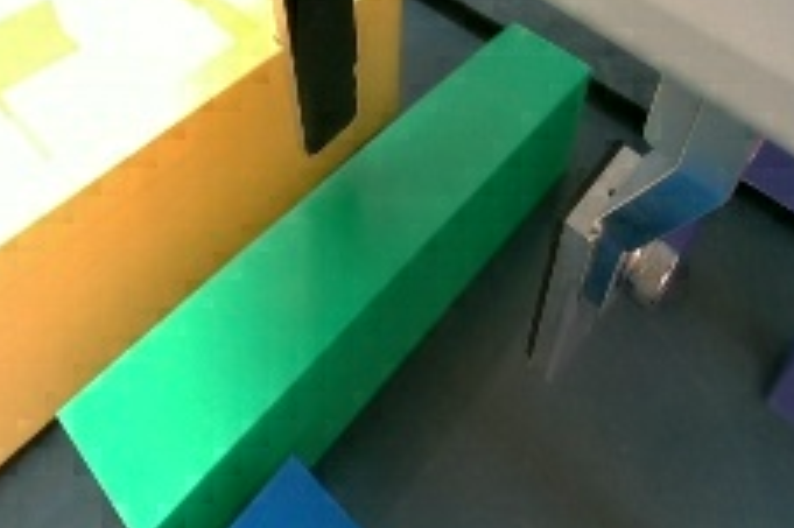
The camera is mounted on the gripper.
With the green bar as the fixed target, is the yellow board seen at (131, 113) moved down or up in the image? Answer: down
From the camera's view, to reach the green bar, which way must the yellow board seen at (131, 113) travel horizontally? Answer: right
